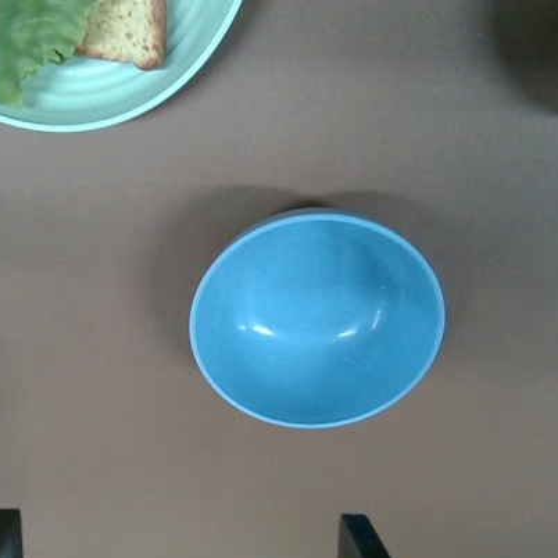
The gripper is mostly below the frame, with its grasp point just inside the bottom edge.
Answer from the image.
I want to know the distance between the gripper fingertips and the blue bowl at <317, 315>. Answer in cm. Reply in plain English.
Measured from the fingertips, the blue bowl at <317, 315> is 20.3 cm away.
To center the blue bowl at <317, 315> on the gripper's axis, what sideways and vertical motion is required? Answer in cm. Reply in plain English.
To line the gripper up with the blue bowl at <317, 315> in its own frame, it should move 7.4 cm to the right and 6.1 cm up.
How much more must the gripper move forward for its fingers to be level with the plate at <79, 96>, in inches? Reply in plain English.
The plate at <79, 96> lies ahead of the gripper tips, along the gripper axis, by 5.0 in.
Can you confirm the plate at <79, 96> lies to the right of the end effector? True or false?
False.
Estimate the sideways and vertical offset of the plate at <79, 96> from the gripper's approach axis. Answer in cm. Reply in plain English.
To line the gripper up with the plate at <79, 96> in its own frame, it should move 5.9 cm to the left and 17.6 cm up.
